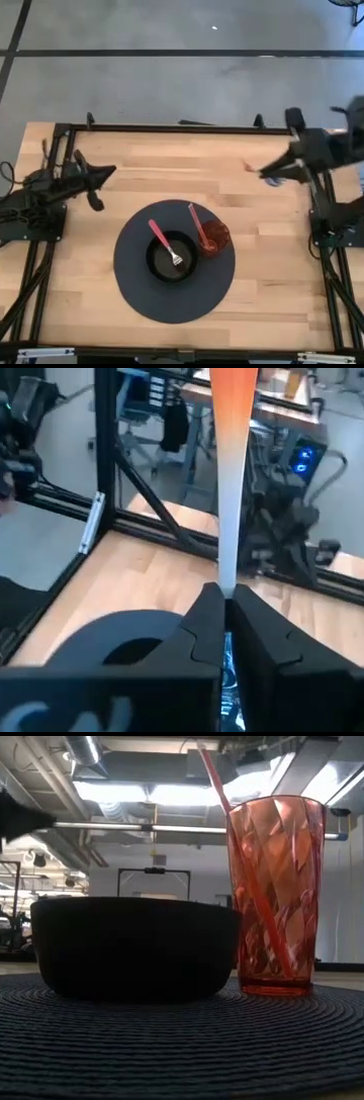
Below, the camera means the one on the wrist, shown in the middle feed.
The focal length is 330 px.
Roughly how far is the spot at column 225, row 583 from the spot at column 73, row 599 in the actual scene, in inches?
Approximately 26.5 inches
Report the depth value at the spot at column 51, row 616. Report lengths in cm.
Approximately 68.3 centimetres
